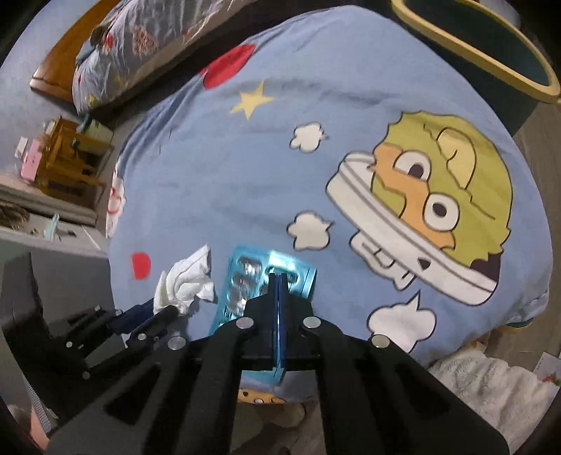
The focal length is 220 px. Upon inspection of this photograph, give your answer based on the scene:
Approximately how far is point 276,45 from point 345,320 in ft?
1.005

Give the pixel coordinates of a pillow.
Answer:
(147, 39)

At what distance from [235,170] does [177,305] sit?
5.36 inches

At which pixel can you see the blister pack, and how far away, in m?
(252, 277), 0.153 m

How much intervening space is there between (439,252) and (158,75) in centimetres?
112.8

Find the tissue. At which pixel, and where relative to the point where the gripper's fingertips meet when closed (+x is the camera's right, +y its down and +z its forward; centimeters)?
(186, 284), offset (-8.3, 1.2, 4.6)

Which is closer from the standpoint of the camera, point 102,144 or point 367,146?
point 367,146

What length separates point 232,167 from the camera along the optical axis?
192mm

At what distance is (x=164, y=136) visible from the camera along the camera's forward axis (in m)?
0.259

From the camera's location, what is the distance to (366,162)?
0.139m

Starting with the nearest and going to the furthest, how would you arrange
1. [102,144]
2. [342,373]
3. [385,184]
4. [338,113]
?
1. [342,373]
2. [385,184]
3. [338,113]
4. [102,144]

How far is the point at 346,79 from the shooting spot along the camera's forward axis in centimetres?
15.5

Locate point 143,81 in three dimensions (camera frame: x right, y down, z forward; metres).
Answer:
(-0.650, -0.718, 0.707)

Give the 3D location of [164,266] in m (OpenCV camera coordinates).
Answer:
(-0.122, 0.040, 0.207)

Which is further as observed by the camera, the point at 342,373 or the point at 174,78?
the point at 174,78

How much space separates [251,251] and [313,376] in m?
0.105

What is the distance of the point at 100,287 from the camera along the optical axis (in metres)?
0.258

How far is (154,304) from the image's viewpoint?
17.2 centimetres

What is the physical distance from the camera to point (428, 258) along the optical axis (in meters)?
0.109

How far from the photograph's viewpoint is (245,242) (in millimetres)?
170
